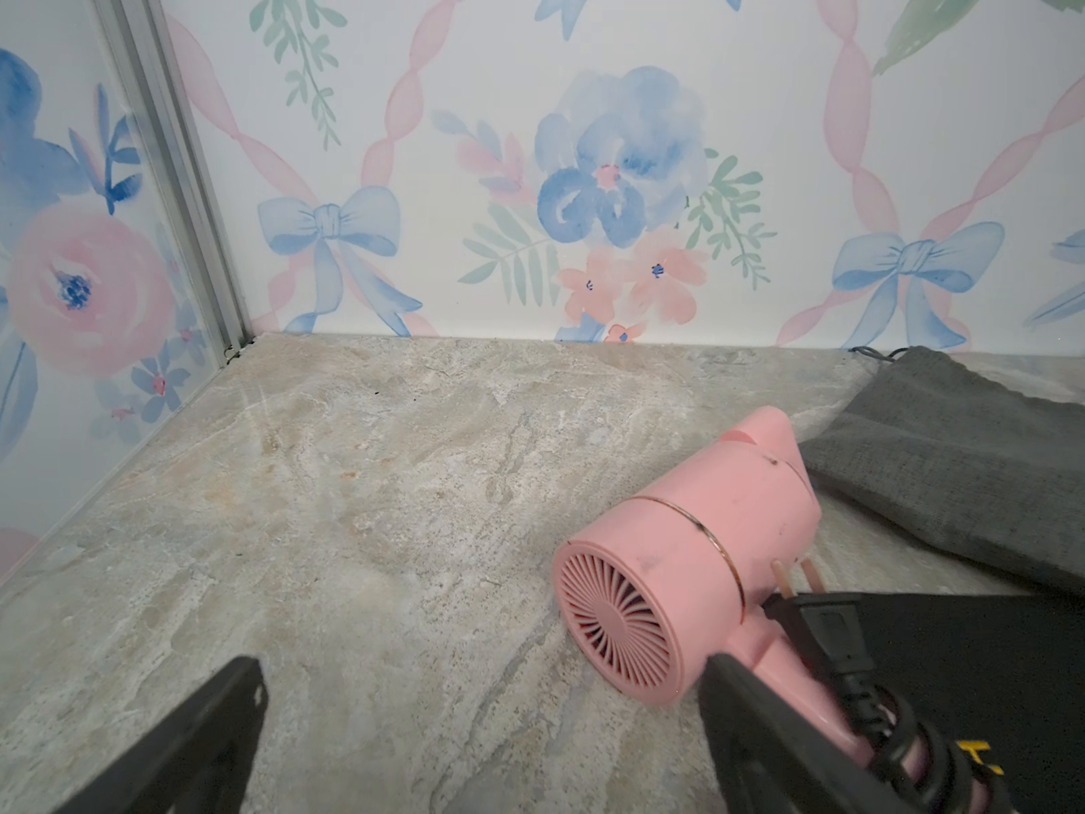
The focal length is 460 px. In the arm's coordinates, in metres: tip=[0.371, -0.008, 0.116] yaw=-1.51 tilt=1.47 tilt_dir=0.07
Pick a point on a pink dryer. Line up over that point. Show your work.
Pink dryer: at (688, 565)
Where the gripper would land: below the image
Offset right in the image ≈ 0.076 m
Offset up in the image ≈ 0.062 m
Image right, in the arm's axes = (cos(yaw), sin(yaw)) = (cos(-1.51), sin(-1.51)) = (0.061, -0.998)
Image up, in the arm's axes = (-sin(yaw), cos(yaw)) = (0.998, 0.061)
Move = offset right × image right + offset up × image up = 0.076 × (0.061, -0.998) + 0.062 × (0.998, 0.061) = (0.067, -0.072) m
Goal = tip + move = (0.371, -0.008) + (0.067, -0.072) = (0.438, -0.080) m
Distance to move = √(0.067² + (-0.072)²) = 0.098 m
Lined up before the move (within 0.02 m)? 0.098 ≥ 0.02, so no
